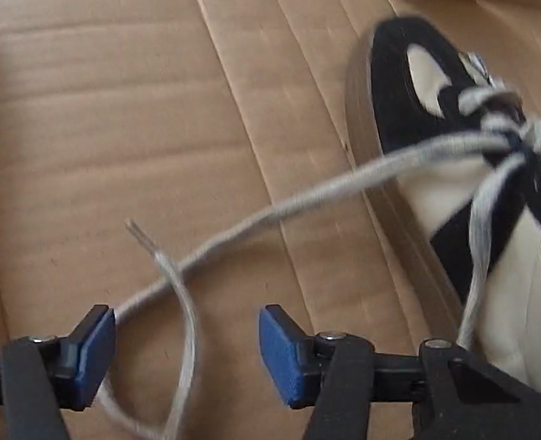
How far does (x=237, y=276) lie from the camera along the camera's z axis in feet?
0.671

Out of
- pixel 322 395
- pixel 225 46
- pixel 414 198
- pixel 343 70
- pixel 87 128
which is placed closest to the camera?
pixel 322 395

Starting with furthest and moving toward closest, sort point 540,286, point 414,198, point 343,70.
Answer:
point 343,70, point 414,198, point 540,286

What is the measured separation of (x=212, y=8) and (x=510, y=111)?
0.558 feet

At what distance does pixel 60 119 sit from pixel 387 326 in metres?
0.179

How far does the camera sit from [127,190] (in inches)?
7.77

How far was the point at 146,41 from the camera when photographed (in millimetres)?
226

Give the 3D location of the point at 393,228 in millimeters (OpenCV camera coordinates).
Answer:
(62, 4, 237)

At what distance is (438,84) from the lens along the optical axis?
0.226 m

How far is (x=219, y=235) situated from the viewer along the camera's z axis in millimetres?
206

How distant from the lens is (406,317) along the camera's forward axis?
23.3 cm

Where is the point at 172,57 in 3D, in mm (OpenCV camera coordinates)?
(-47, -81, 229)

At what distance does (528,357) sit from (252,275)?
0.127 metres

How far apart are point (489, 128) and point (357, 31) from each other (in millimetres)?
128

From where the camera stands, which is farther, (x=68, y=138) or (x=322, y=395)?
(x=68, y=138)

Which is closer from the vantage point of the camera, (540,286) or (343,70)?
(540,286)

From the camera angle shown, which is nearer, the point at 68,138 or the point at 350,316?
the point at 68,138

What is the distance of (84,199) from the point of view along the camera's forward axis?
0.188 metres

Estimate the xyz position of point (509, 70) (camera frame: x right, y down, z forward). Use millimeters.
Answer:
(207, -121, 361)

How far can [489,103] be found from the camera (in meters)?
0.217

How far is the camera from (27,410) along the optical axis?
0.227 ft

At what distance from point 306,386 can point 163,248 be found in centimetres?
10.4

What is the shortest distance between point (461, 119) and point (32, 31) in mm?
209
